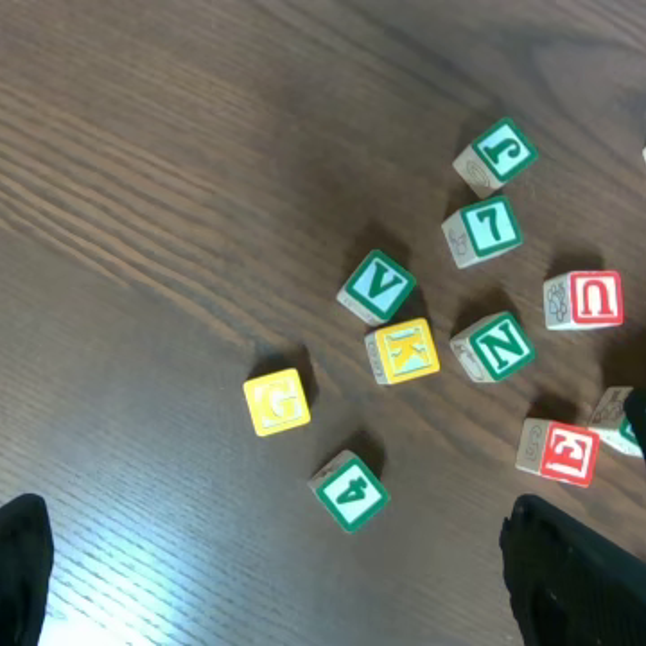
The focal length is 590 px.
The distance from the fingertips to the yellow-faced cube near (275,393) is 8.5 inches.
The remaining forward travel before the fingers are even with the small green-lettered wooden cube near (481,230) is 9.7 inches.
To center on the small green-lettered wooden cube near (481,230), the arm must translate right.
